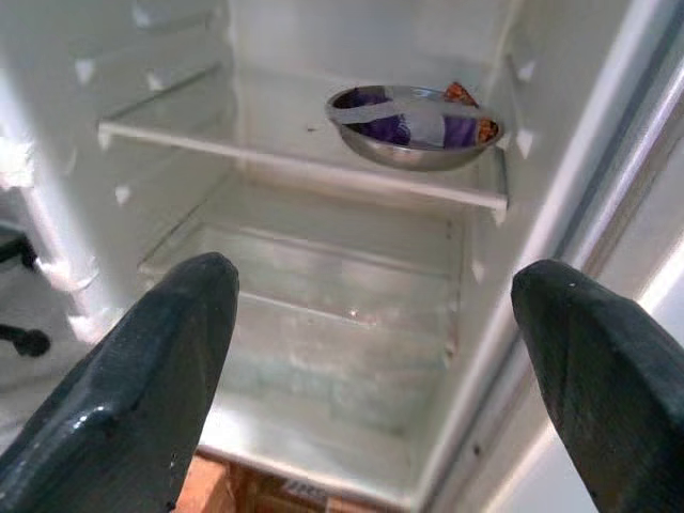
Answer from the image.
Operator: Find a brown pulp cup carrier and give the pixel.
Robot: brown pulp cup carrier not visible
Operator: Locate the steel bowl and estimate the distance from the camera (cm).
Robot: column 416, row 127, 37 cm
